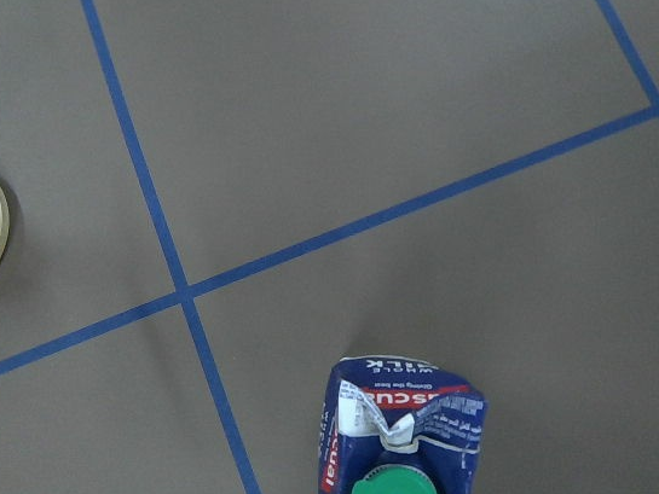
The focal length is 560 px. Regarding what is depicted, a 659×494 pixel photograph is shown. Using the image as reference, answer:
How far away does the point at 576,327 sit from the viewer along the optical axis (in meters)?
0.410

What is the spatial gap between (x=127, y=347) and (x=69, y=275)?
7.4 cm

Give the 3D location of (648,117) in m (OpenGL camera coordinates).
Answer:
(0.248, 0.101, -0.436)

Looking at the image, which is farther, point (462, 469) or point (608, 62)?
point (608, 62)

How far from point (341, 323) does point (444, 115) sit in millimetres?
183

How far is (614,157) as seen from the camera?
0.432 metres

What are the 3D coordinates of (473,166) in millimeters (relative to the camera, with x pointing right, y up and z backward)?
(112, 63, -437)

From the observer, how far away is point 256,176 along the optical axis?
1.462 feet

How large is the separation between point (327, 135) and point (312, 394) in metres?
0.200

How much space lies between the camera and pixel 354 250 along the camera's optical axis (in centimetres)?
43.0

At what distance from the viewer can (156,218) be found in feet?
1.457

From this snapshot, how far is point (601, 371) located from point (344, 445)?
26.7 centimetres

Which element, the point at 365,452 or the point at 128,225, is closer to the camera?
the point at 365,452

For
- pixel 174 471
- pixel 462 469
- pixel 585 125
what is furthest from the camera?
pixel 585 125

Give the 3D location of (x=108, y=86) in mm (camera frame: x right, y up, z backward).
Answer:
(-184, 133, -467)

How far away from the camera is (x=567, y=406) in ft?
1.314

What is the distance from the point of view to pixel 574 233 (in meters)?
0.423

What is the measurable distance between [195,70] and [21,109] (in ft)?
0.489

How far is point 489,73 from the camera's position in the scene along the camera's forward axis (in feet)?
1.476

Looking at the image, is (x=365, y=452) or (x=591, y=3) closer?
(x=365, y=452)

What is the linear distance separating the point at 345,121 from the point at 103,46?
0.216 metres

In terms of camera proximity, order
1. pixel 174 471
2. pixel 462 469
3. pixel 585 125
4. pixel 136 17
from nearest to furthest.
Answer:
1. pixel 462 469
2. pixel 174 471
3. pixel 585 125
4. pixel 136 17

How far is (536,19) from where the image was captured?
45.6cm
